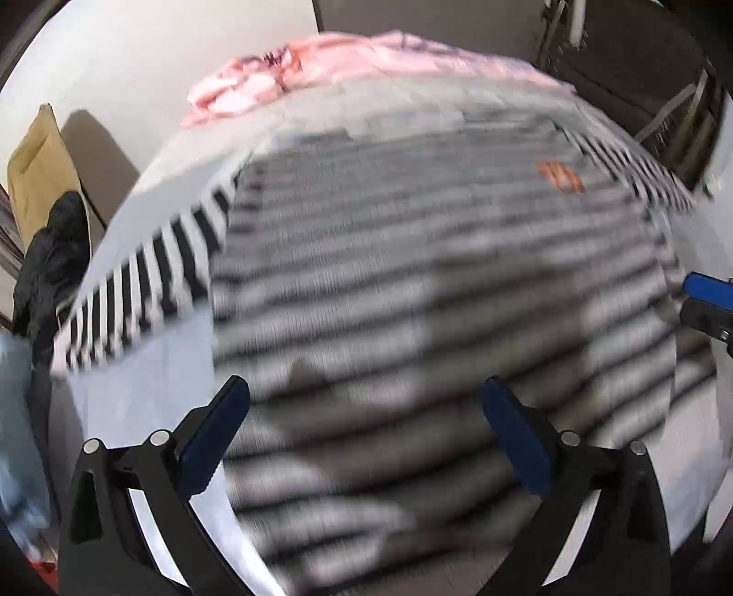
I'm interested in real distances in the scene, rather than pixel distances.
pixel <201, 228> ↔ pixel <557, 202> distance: 13.2 inches
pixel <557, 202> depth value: 8.1 inches
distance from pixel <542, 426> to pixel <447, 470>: 2.4 inches
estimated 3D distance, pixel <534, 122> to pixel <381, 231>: 12.7 inches
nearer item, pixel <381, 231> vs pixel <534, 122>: pixel <381, 231>
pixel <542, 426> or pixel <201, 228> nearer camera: pixel <542, 426>
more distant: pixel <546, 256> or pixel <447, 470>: pixel <546, 256>
